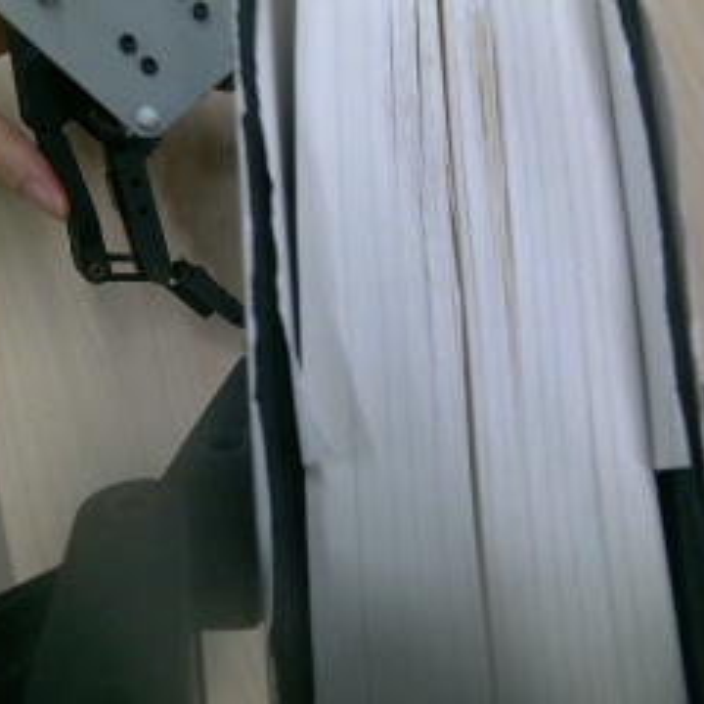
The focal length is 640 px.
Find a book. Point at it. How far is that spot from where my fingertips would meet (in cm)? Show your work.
Where the fingertips would meet: pixel (442, 388), depth ~ 11.2 cm
Book: pixel (473, 315), depth ~ 7.1 cm
Ahead = object depth - fingertip depth = 7.1 - 11.2 = -4.1 cm
Right of the fingertips ~ 0.0 cm
Down from the fingertips ~ -1.1 cm
Straight-line distance = sqrt(ahead**2 + right**2 + down**2) = sqrt((-4.1)**2 + 0.0**2 + (-1.1)**2) = 4.2 cm
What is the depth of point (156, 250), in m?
0.241
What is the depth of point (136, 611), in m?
0.056
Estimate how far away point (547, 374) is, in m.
0.070
